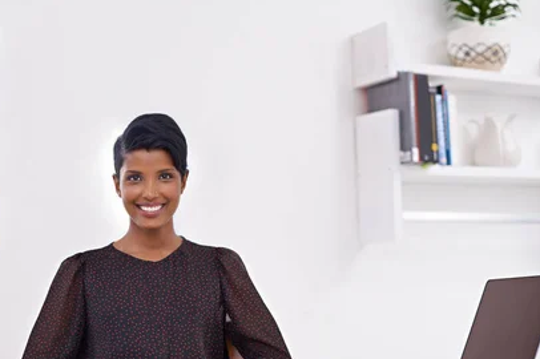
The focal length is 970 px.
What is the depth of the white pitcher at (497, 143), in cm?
359.2
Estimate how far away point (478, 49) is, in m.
3.58
